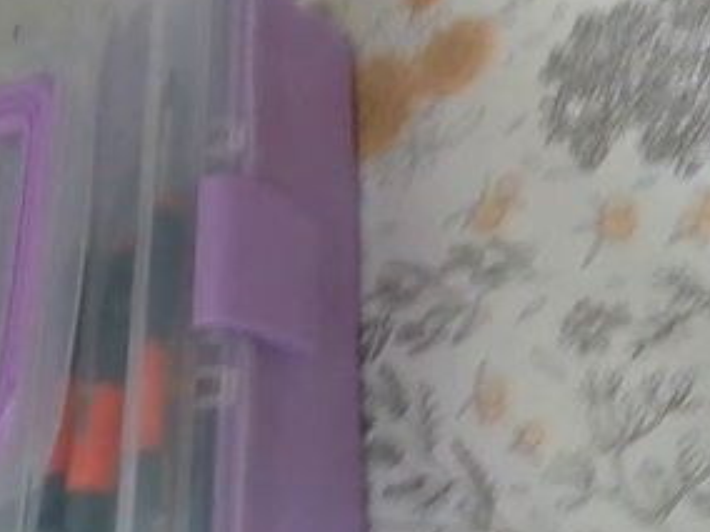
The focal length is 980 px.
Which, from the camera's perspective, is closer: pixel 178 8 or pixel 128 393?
pixel 128 393

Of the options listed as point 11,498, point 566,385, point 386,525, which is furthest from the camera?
point 386,525

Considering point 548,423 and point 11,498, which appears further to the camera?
point 548,423

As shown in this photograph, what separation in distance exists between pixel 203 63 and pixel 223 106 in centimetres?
1.7

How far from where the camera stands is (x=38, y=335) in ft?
0.893

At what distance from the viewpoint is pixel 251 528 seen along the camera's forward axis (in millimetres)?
282

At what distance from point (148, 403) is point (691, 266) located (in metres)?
0.161

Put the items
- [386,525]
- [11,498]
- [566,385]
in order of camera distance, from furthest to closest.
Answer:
[386,525] > [566,385] > [11,498]

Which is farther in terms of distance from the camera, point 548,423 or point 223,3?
point 223,3

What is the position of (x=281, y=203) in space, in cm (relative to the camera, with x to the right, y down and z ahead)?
(-2.4, -2.1, 31.7)

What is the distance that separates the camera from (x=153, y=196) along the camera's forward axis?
0.296 m

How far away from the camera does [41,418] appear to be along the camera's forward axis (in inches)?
10.57

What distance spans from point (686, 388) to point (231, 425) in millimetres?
129

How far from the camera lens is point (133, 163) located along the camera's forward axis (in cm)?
29.6

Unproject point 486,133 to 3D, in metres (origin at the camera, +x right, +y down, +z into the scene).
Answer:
(0.046, -0.047, 0.345)

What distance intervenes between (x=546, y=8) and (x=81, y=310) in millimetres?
190

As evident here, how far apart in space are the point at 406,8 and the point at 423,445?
17.2cm

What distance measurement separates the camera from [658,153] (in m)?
0.301

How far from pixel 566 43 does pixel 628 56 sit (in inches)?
0.99

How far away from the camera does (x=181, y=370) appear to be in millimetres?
290

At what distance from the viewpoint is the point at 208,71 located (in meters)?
0.319

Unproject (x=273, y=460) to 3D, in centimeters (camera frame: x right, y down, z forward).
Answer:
(-2.4, 5.7, 29.8)

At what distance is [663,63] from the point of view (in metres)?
0.307
